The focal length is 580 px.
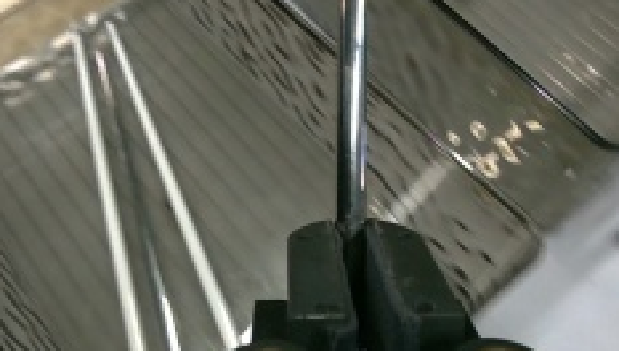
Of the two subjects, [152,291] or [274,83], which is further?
[274,83]

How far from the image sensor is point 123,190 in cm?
27.5

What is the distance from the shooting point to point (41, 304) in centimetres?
24.9

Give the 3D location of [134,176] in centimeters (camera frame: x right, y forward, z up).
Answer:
(-8.5, 27.9, -0.1)

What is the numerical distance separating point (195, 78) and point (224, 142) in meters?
0.043

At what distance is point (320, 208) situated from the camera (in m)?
0.269

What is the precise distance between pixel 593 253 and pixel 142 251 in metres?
0.203

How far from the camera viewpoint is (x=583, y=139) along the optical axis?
0.200 metres

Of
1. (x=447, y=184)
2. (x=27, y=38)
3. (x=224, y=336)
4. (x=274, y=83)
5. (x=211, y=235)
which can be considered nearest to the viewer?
(x=447, y=184)

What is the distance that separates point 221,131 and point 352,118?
207 mm

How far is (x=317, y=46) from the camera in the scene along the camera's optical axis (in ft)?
0.749

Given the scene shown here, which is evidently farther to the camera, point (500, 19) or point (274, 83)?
point (500, 19)

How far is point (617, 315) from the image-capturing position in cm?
24.2

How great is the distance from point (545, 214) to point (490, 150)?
0.118ft

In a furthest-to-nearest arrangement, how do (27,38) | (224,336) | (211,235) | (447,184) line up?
(27,38) → (211,235) → (224,336) → (447,184)

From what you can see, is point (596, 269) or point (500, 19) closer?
point (596, 269)

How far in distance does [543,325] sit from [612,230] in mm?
58

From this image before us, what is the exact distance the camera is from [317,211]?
0.880ft

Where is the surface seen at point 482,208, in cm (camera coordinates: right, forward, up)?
(5.9, 19.9, -1.2)

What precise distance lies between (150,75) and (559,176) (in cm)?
20.6

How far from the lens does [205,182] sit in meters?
0.277

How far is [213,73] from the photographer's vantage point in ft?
1.008

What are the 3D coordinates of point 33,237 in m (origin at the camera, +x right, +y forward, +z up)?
(-0.129, 0.265, -0.029)
